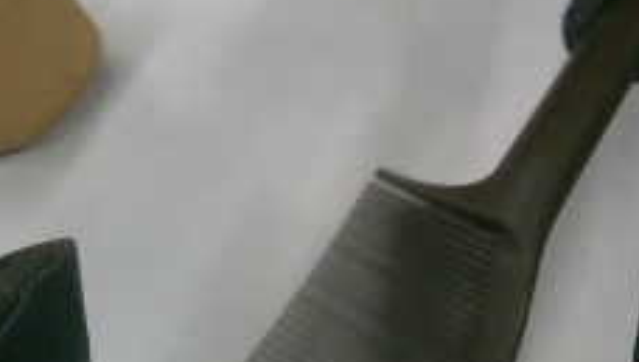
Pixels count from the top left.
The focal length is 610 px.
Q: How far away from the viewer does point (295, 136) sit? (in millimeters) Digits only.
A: 252
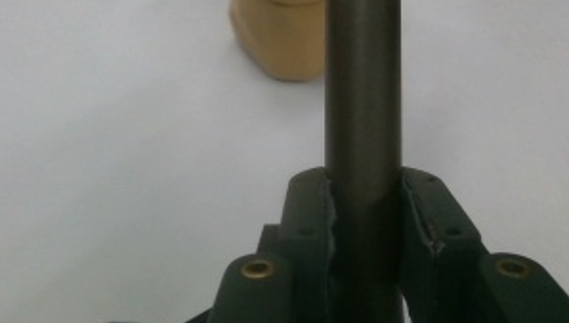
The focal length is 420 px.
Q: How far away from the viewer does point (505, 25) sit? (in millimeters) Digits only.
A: 291
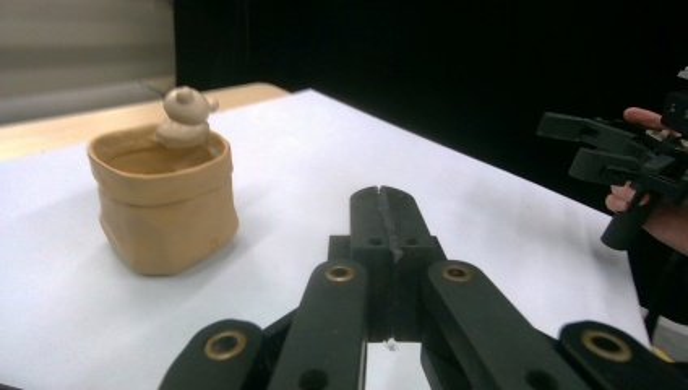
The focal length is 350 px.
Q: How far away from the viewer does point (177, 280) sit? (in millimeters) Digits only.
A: 225
